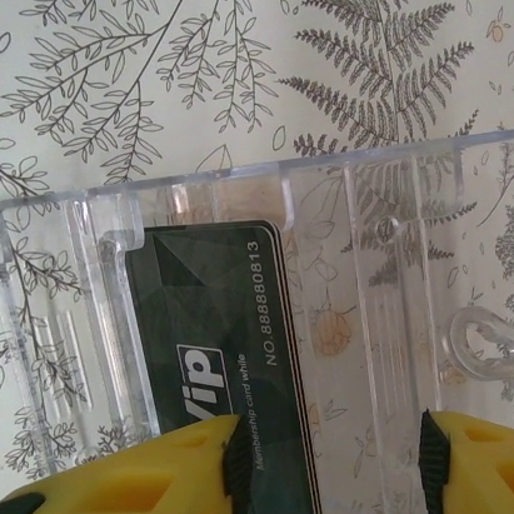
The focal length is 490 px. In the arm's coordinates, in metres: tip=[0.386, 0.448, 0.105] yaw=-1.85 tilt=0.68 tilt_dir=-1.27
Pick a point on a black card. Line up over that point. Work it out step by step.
Black card: pixel (223, 324)
Where the gripper would land: (299, 411)
Offset right in the image ≈ -0.011 m
Offset up in the image ≈ 0.018 m
Image right, in the arm's axes = (cos(yaw), sin(yaw)) = (cos(-1.85), sin(-1.85)) = (-0.276, -0.961)
Image up, in the arm's axes = (-sin(yaw), cos(yaw)) = (0.961, -0.276)
Move = offset right * image right + offset up * image up = -0.011 * (-0.276, -0.961) + 0.018 * (0.961, -0.276) = (0.020, 0.006) m
New position = tip + move = (0.386, 0.448) + (0.020, 0.006) = (0.406, 0.454) m
Length of the move = sqrt(0.020^2 + 0.006^2) = 0.021 m
Lined up before the move (within 0.02 m)? 0.021 >= 0.02, so no
